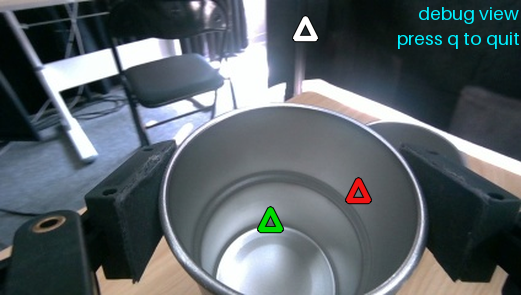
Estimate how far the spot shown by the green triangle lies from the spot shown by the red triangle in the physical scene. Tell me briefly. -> Straight line: 5 cm.
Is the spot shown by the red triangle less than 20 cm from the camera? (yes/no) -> Yes.
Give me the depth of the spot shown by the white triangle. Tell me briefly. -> 140 cm or so.
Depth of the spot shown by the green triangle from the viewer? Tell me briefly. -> It's about 13 cm away.
